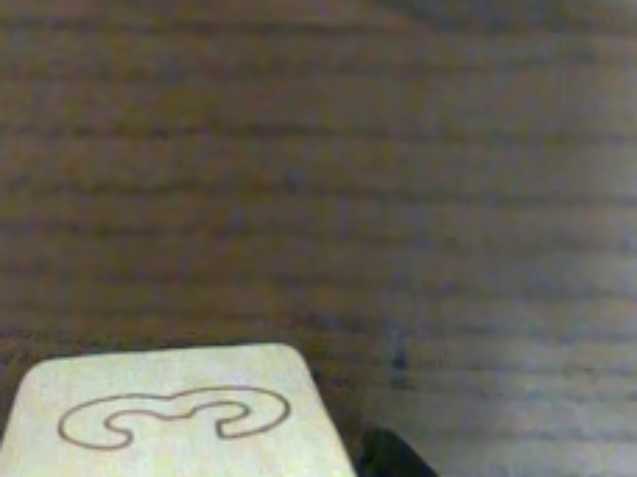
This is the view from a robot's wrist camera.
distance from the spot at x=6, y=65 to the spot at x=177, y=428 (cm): 3.8
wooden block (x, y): x=171, y=456
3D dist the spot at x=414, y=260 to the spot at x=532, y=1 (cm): 2.9
